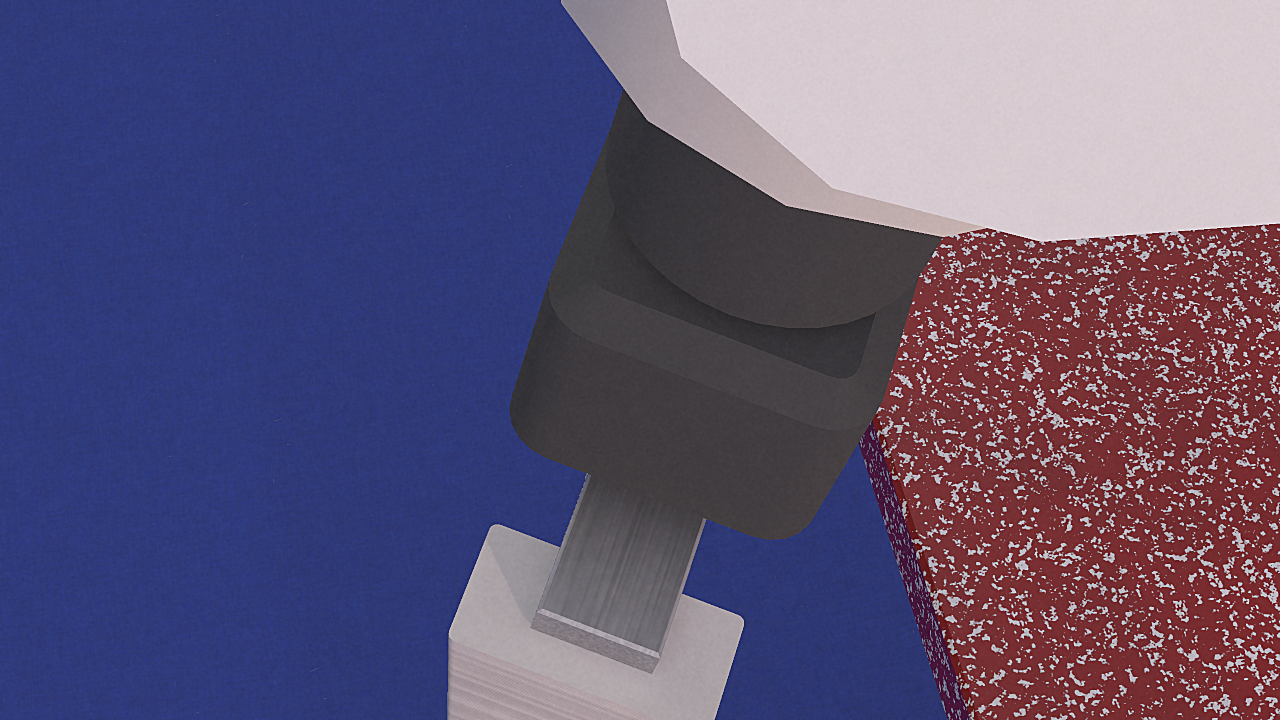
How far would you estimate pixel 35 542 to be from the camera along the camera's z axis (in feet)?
5.214

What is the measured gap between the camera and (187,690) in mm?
1524

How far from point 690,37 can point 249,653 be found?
55.91 inches

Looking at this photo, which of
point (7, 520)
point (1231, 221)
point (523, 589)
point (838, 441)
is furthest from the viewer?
point (7, 520)

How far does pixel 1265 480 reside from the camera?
0.763m

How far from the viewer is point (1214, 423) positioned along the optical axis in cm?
77.6

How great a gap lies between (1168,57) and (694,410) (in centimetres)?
11.0

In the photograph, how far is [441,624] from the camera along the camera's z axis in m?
1.559

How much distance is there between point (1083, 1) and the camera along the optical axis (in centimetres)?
16.8

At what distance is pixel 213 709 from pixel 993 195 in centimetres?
139.0

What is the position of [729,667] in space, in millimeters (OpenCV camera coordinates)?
(12, 41, 296)

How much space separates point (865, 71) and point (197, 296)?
62.53 inches

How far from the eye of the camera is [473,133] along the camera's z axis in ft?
5.980

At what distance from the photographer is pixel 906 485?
2.486ft

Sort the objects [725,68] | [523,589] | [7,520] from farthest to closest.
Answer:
[7,520], [523,589], [725,68]

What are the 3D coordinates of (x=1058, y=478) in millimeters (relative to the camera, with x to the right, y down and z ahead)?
(142, 40, 761)

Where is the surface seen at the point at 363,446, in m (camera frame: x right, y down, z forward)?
(-0.202, 0.063, 1.643)

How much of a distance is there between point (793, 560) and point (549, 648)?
1.313 meters

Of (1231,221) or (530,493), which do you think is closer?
(1231,221)

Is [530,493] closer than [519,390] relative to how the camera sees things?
No

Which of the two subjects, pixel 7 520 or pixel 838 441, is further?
pixel 7 520

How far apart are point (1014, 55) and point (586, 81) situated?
170.1 cm

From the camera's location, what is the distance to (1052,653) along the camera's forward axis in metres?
0.722
